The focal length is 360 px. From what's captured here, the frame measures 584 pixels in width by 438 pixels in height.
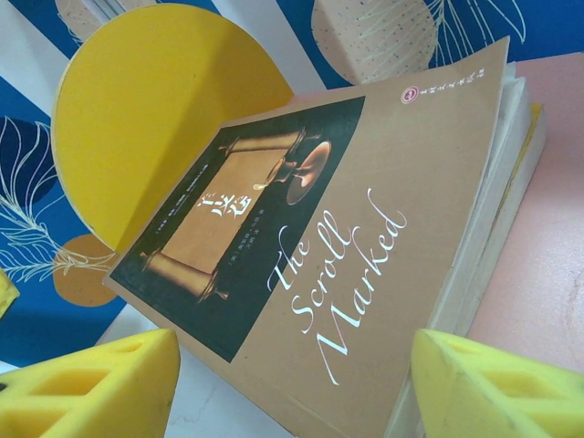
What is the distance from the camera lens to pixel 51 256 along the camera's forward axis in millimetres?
708

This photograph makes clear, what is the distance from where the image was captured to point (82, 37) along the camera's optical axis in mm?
686

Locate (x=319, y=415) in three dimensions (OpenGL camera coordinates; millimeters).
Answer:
(9, -58, -105)

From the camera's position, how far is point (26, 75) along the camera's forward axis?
64.1cm

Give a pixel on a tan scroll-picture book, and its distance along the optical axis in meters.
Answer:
[348,246], 0.136 meters

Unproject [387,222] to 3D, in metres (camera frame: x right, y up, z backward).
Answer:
(0.036, -0.001, -0.132)

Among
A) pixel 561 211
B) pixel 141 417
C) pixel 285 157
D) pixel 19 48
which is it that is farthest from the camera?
pixel 19 48

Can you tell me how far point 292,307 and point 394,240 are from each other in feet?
0.15

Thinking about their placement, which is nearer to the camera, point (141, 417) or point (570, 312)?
point (141, 417)

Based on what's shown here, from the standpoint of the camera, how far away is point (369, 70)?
0.50 metres

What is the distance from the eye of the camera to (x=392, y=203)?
0.14m

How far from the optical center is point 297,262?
0.15 meters

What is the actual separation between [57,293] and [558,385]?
0.85 m

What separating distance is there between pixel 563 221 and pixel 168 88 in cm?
23.8

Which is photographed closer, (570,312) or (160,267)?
(570,312)

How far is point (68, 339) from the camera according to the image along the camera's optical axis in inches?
29.60

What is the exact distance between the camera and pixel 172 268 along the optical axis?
194 millimetres

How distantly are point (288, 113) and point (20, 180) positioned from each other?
0.66 metres
